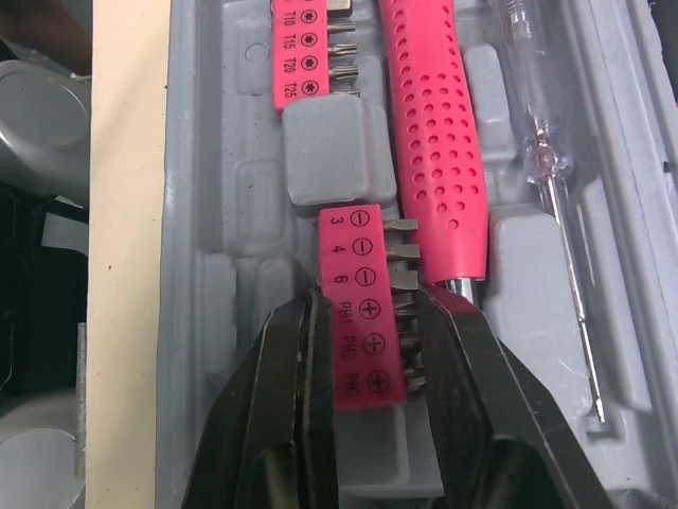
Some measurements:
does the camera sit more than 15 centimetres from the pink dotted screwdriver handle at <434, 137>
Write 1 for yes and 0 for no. 0
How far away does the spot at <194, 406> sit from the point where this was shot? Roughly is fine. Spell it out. Ten centimetres
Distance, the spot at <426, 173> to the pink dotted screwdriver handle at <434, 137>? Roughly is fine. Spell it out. One centimetre
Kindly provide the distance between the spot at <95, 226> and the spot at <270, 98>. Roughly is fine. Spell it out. Seven centimetres
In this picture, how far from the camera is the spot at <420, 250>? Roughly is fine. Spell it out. Eleven centimetres
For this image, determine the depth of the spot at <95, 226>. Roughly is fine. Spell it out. Thirteen centimetres
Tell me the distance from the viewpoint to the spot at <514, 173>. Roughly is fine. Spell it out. Twelve centimetres
